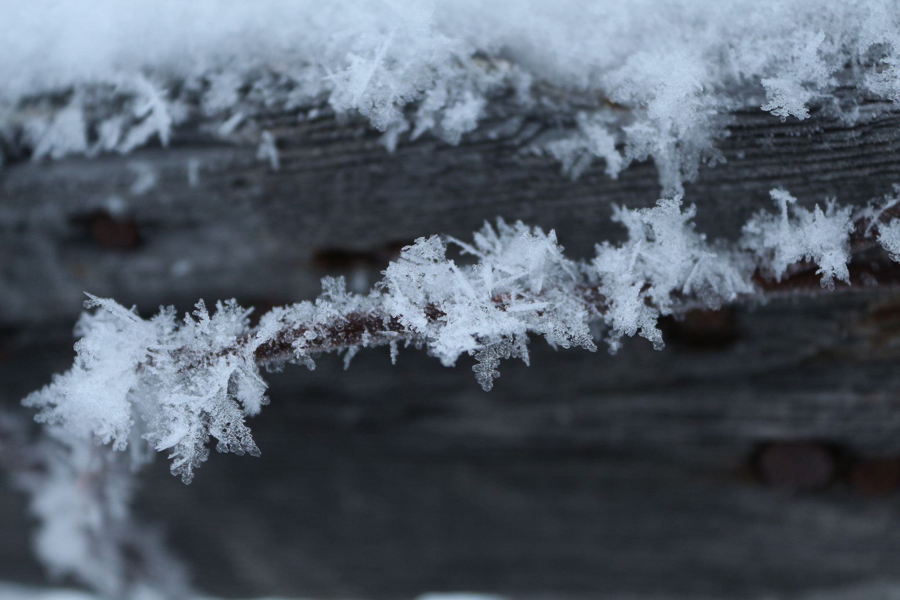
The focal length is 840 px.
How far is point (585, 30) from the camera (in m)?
0.090
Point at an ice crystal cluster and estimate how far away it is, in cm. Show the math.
Pixel: (422, 310)
Edges: (31, 404), (894, 221)
Apparent size = √((894 - 31)² + (404 - 221)²) = 882 px
Real size ≈ 9.0 cm
Distance = focal length × real size / apparent size = 840 × 9.0 / 882 = 8.6 cm
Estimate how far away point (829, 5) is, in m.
0.085
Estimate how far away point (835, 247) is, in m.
0.088
